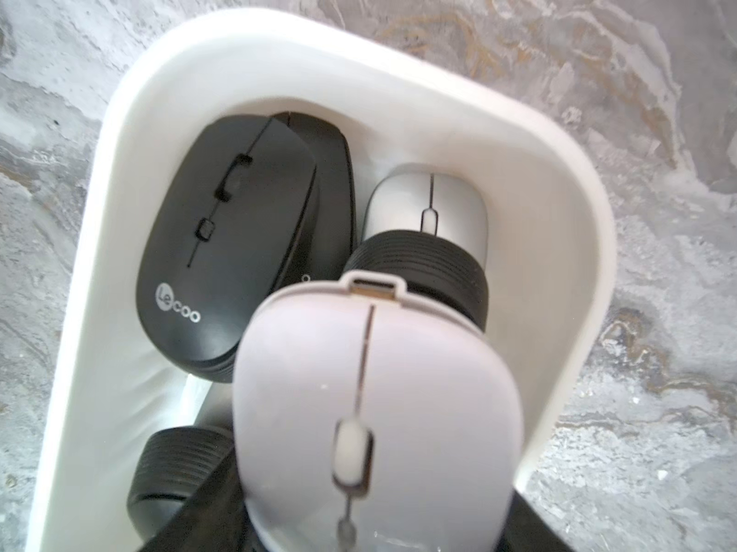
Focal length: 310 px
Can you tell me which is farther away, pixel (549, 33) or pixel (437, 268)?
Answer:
Pixel (549, 33)
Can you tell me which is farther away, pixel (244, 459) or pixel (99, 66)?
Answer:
Pixel (99, 66)
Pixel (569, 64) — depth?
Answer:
About 149 millimeters
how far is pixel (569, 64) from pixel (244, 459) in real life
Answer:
About 196 millimeters
